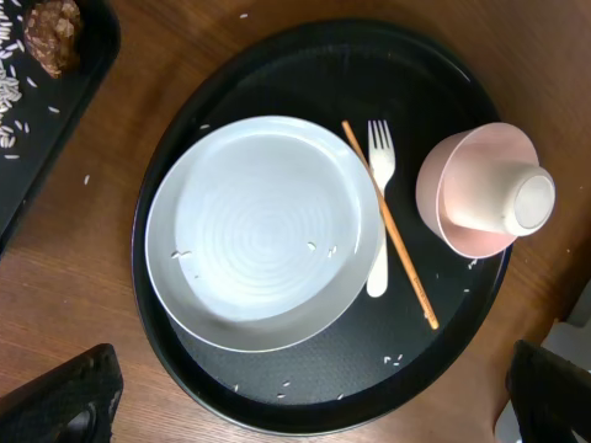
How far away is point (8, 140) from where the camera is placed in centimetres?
25.4

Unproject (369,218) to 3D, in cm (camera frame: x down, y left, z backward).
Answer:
(-0.3, -6.5, -34.5)

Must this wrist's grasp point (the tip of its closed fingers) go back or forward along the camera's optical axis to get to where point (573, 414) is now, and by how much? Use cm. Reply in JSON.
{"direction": "back", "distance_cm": 2.6}

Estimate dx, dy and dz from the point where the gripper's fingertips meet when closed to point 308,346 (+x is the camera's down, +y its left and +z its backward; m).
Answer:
(0.081, -0.008, -0.273)

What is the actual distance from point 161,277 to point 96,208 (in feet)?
0.213

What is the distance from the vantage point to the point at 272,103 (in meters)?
0.306

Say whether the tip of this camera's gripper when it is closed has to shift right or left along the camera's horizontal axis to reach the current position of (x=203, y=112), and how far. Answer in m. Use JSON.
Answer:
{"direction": "left", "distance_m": 0.068}

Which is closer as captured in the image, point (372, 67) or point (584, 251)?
point (372, 67)

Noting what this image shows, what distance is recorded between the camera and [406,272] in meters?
0.388

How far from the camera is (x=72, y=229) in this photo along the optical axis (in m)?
0.280

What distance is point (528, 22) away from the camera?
1.240ft

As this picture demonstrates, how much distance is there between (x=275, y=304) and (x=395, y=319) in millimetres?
132

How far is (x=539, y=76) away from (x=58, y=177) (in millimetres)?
446

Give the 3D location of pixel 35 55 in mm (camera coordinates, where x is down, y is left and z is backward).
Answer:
(-94, 148, -235)

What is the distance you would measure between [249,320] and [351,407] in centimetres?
15.1

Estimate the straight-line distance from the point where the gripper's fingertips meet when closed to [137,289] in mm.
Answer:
222

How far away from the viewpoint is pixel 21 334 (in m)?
0.284

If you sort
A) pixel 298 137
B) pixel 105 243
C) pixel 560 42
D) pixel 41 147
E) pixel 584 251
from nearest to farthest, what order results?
pixel 41 147 → pixel 105 243 → pixel 298 137 → pixel 560 42 → pixel 584 251

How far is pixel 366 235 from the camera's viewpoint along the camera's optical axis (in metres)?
0.350

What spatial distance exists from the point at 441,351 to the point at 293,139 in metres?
0.281

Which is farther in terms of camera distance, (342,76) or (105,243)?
(342,76)

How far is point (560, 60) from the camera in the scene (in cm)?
40.4

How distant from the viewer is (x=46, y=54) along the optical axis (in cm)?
23.5

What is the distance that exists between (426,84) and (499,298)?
265 millimetres

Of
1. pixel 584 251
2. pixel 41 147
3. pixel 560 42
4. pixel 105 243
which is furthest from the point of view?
pixel 584 251

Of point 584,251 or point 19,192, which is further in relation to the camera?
point 584,251

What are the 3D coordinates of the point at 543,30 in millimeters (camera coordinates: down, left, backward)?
(-194, -251, -386)
